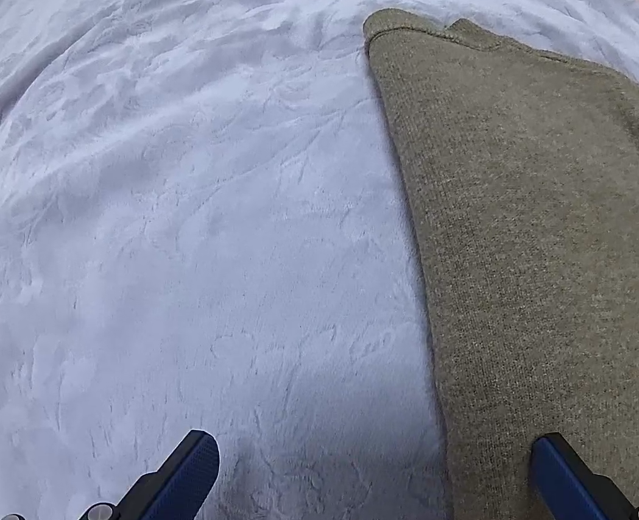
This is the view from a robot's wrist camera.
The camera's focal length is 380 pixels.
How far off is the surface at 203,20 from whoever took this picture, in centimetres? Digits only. 24.9
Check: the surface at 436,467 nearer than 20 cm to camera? yes
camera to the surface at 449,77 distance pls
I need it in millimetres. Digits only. 164
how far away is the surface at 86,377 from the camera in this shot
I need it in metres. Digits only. 0.150
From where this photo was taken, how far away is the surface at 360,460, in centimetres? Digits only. 12.5
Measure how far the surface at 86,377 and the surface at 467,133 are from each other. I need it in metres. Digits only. 0.206
